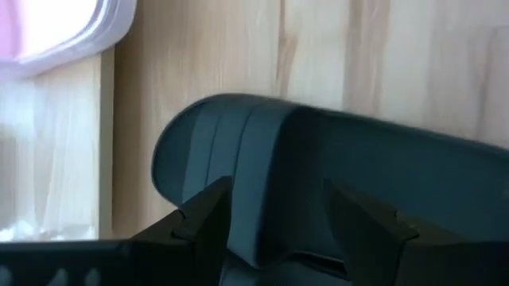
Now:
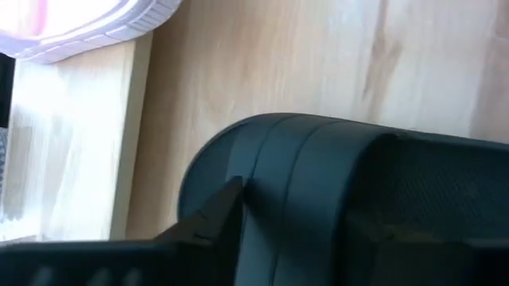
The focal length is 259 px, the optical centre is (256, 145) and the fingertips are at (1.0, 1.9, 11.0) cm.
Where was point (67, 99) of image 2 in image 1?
[47, 108]
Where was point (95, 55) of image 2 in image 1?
[67, 67]
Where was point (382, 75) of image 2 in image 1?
[286, 63]
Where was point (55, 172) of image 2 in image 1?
[43, 174]
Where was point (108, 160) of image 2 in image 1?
[90, 154]
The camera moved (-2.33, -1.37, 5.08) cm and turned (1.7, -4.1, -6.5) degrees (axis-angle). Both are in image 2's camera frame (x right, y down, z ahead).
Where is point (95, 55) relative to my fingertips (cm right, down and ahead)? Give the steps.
In image 1: (67, 67)
Lens distortion: small, but there's too little parallax to triangulate reliably
Depth by eye ~ 18.9 cm
Right of the camera ~ -12.0 cm
Down from the camera ~ -6.7 cm
From the fingertips = (right, down, depth) - fingertips = (-12.0, -6.7, 18.9) - (1.0, 1.9, 11.0) = (-13.0, -8.6, 7.9) cm
Is that point where the fingertips would close? no
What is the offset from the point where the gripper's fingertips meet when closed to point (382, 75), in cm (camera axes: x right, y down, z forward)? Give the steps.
In image 1: (286, 63)
Lens distortion: small
Corrected for the turn = (286, 63) rotated by (-1.7, 4.1, 6.5) degrees = (313, 75)
Parallax in x = 313 - 382 = -69 px
Pixels from centre = 313 - 256 = 57 px
Depth = (focal length * move right - pixels from centre * move ahead) / parallax = (259 * (-2.33) - 57 * 5.08) / (-69) = (-603.47 - 289.56) / (-69) = -893.03 / (-69) = 12.9 cm
Right of the camera = (x - centre x) * depth / focal length = (382 - 256) * 12.9 / 259 = 6.3 cm
Down from the camera = (y - centre y) * depth / focal length = (75 - 145) * 12.9 / 259 = -3.5 cm
From the fingertips = (right, down, depth) - fingertips = (6.3, -3.5, 12.9) - (1.0, 1.9, 11.0) = (5.3, -5.4, 1.9) cm
Is that point where the fingertips would close? no
